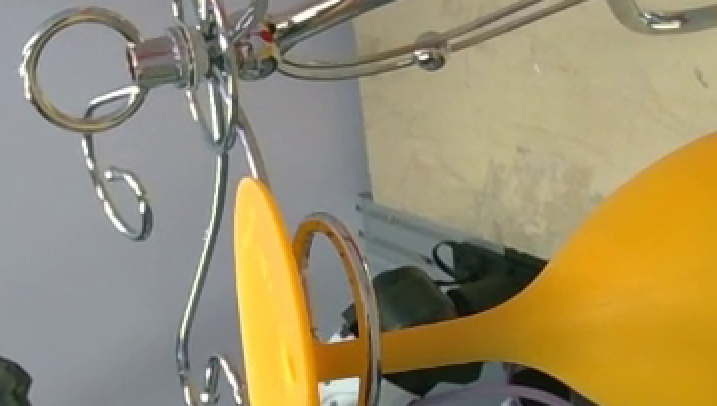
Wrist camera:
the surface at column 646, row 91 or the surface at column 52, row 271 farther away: surface at column 52, row 271
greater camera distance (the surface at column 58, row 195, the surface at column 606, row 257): surface at column 58, row 195
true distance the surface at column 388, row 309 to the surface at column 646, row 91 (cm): 23
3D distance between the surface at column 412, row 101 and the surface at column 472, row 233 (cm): 14
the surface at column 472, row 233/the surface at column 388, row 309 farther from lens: surface at column 472, row 233
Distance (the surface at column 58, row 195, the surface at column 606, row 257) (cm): 71
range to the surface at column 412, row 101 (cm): 80
